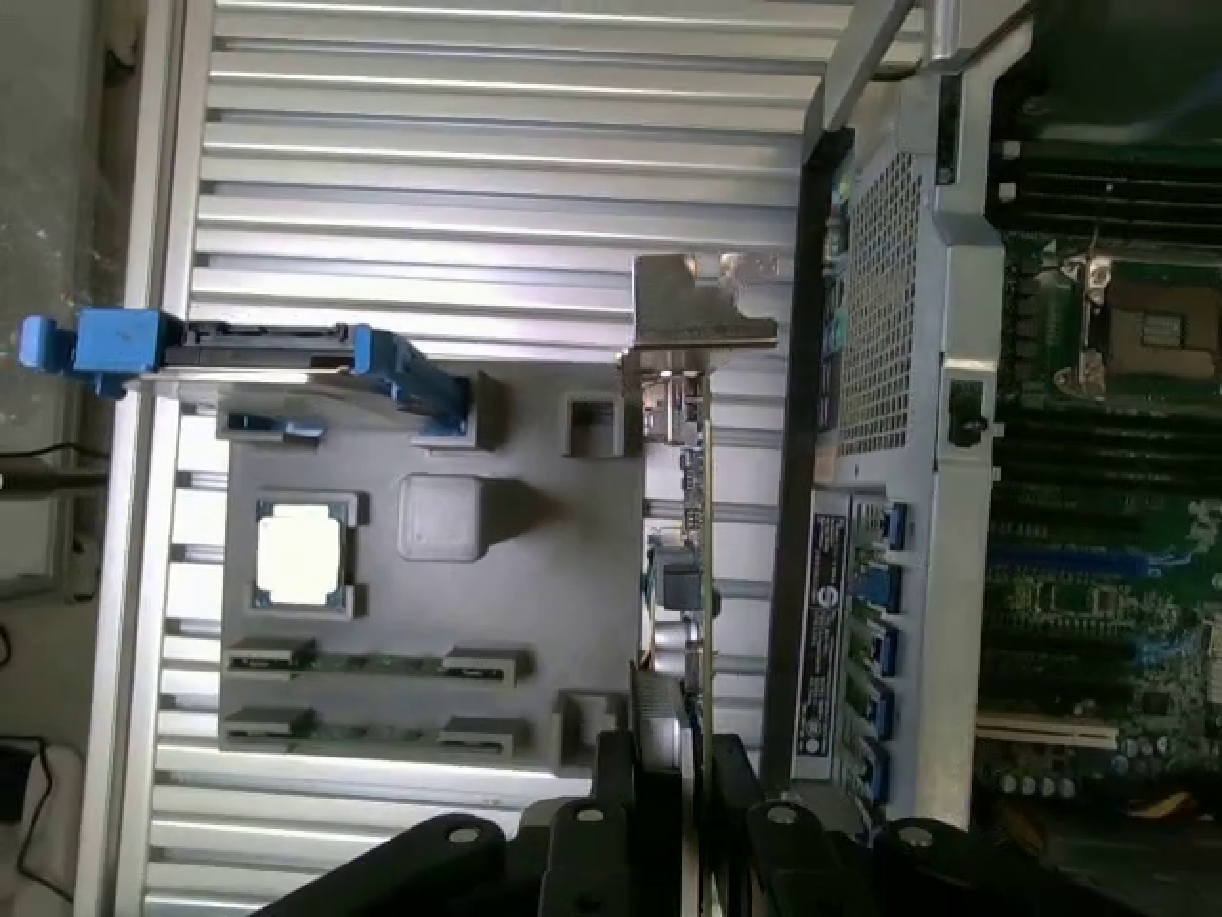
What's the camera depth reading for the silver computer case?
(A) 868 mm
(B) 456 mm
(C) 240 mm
(C) 240 mm
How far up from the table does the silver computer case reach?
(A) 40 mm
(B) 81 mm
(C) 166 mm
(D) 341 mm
(C) 166 mm
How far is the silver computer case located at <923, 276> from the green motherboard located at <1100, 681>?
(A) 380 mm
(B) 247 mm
(B) 247 mm
